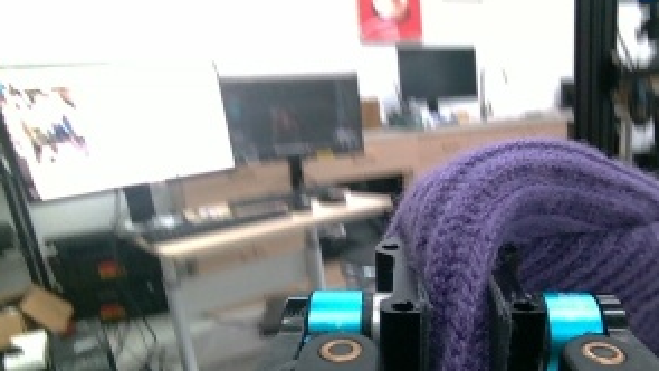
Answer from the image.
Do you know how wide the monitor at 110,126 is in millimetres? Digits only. 355
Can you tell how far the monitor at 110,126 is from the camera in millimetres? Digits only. 1450
